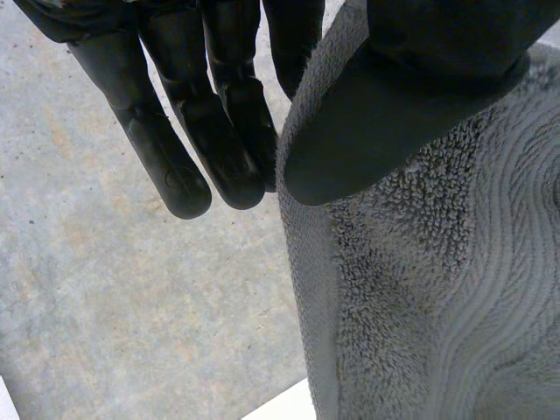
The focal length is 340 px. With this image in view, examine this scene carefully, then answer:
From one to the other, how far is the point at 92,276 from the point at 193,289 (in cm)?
17.3

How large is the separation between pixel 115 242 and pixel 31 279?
14.1cm

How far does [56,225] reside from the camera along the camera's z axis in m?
0.587

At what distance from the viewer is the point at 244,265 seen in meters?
0.640

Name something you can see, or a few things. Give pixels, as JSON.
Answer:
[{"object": "cloth", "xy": [437, 306]}]

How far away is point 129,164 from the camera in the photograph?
625 mm

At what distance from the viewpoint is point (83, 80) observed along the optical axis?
24.81 inches

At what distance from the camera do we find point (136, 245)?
1.994 feet

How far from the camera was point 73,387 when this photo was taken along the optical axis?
0.556 meters

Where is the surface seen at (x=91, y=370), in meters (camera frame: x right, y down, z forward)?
(-0.314, 0.262, 0.564)

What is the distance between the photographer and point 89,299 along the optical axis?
22.83 inches

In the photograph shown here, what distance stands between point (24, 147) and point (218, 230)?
0.365 m

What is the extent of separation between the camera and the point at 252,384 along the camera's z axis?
610 millimetres

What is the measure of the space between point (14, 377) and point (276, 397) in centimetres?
42.7

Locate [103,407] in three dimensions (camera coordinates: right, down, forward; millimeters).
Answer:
(-292, 320, 560)
